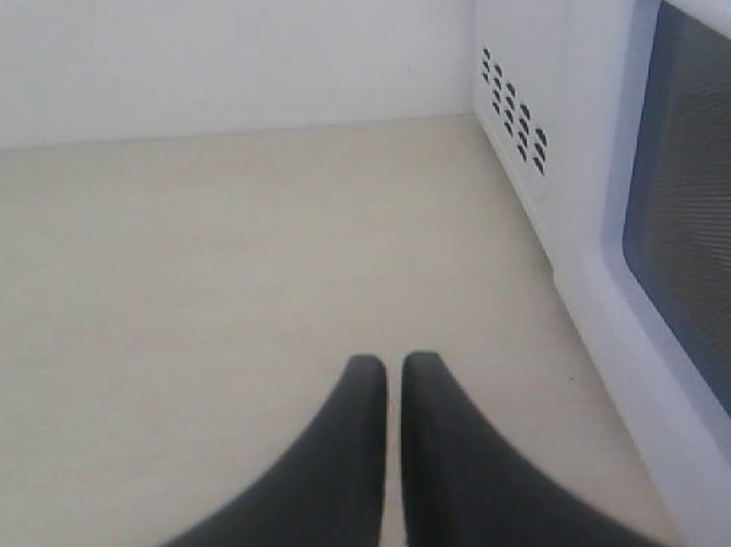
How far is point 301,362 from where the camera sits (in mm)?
405

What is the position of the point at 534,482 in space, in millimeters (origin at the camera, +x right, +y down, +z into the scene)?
(18, 22, 78)

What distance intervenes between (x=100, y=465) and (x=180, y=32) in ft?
1.255

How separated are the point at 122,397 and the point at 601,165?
27.5 cm

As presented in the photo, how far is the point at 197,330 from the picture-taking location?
17.10 inches

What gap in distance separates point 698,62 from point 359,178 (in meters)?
0.360

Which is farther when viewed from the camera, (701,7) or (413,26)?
(413,26)

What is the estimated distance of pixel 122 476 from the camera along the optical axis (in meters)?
0.348

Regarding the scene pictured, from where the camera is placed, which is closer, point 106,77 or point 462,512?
point 462,512

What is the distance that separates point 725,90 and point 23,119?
1.929ft

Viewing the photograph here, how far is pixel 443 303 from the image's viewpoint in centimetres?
44.2

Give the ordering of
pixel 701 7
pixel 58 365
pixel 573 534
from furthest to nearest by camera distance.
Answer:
pixel 58 365 > pixel 701 7 > pixel 573 534

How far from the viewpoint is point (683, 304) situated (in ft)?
0.917

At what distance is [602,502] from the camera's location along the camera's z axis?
0.318m

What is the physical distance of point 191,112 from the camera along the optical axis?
2.113 ft

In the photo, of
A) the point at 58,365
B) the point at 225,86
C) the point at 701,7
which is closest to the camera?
the point at 701,7

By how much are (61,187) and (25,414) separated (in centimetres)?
26.9

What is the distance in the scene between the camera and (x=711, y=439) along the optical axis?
255 mm

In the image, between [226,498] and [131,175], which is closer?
[226,498]

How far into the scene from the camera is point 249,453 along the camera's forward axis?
0.353 m

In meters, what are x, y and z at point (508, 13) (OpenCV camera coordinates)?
(0.099, -0.179, 0.481)

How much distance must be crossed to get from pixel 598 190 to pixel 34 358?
0.327 m

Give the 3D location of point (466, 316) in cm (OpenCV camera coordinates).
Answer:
(6.1, 2.6, 43.0)
